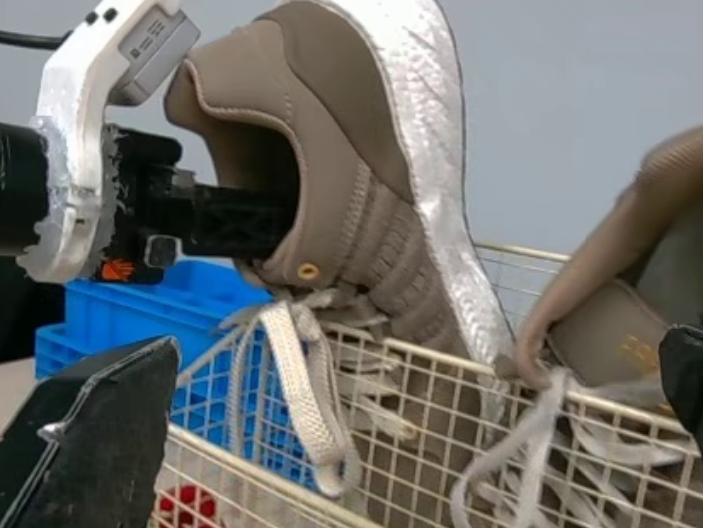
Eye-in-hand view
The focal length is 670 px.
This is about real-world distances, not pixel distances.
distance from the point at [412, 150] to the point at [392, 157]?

0.8 cm.

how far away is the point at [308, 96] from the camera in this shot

24.4 cm.

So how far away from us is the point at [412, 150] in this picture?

24.2 cm.

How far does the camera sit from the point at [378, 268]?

25.8 cm.

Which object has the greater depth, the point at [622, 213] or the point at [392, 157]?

The point at [392, 157].

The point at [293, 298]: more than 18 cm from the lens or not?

Yep.

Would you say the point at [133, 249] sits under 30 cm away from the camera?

Yep.

